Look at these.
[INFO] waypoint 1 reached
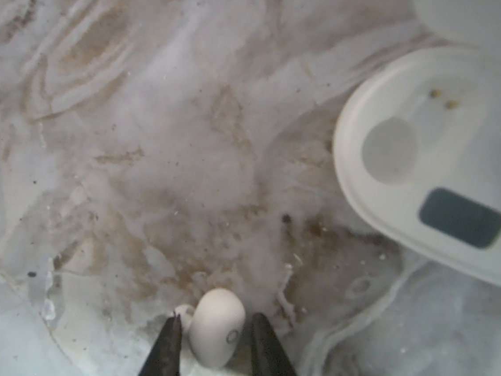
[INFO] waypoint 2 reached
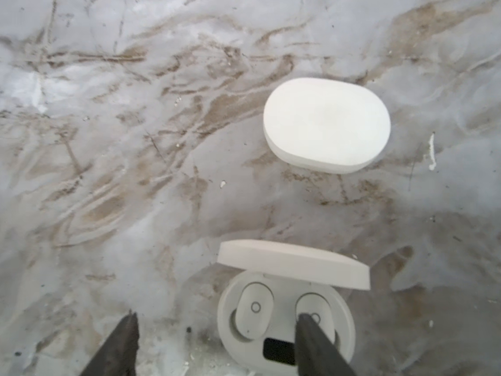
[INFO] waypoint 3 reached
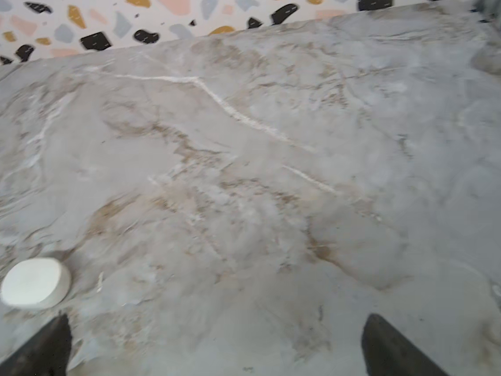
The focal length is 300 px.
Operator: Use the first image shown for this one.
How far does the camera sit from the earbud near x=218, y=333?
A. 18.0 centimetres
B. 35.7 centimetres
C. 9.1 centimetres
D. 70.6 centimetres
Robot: C.
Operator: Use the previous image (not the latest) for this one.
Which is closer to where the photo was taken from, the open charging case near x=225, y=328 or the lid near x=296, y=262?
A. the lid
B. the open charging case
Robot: A.
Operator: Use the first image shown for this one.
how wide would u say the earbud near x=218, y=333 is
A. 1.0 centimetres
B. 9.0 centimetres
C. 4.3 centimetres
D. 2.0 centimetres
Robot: D.
